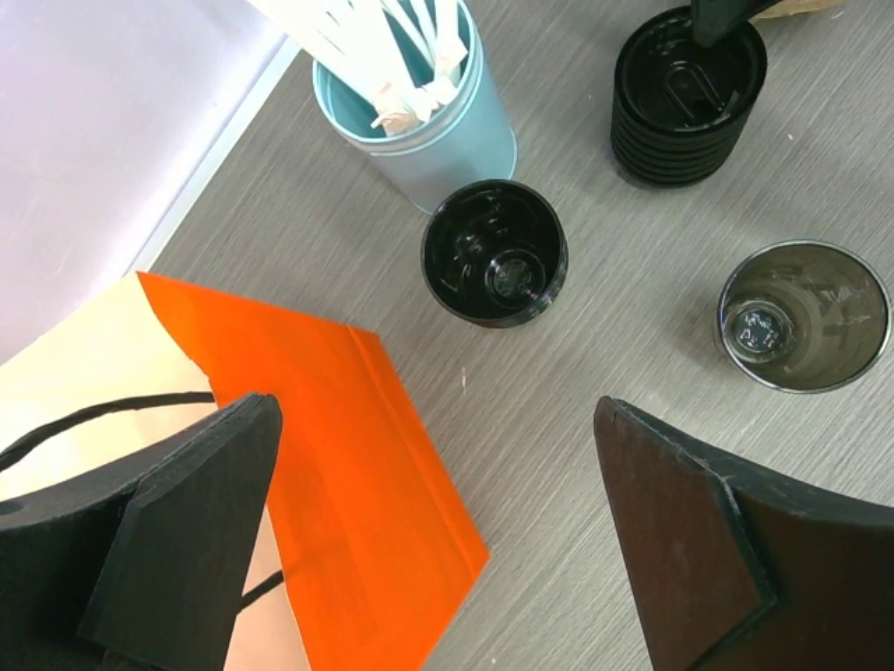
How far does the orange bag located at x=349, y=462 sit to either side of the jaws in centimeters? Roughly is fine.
Left 5 cm.

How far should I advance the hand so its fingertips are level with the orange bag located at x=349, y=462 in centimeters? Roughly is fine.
6 cm.

